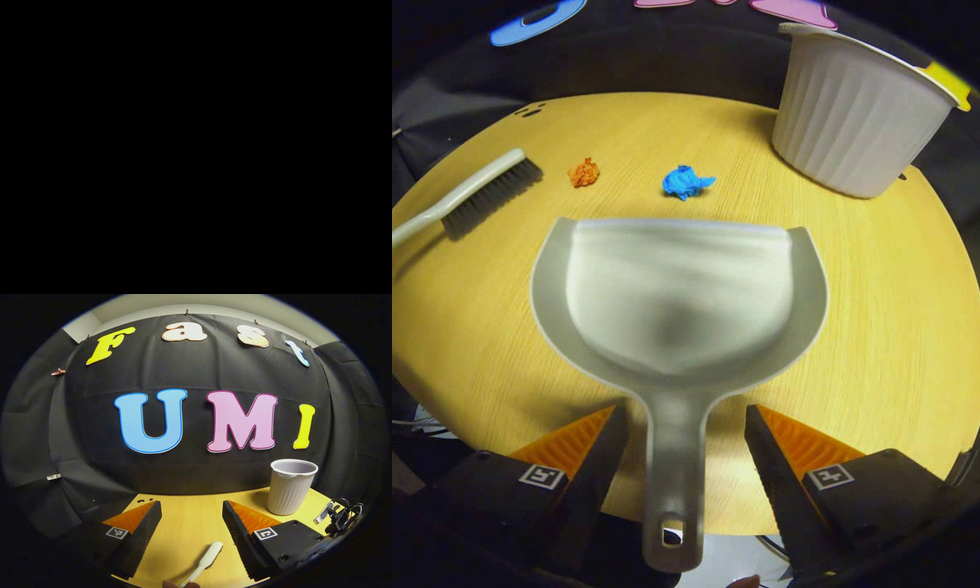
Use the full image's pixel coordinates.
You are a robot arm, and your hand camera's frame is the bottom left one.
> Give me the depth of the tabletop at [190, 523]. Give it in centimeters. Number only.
41
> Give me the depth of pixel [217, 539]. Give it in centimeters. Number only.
32
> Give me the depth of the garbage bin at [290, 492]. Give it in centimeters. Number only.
36
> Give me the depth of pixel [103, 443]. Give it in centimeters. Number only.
50
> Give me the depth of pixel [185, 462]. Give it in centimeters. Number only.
55
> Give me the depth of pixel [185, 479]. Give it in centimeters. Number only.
58
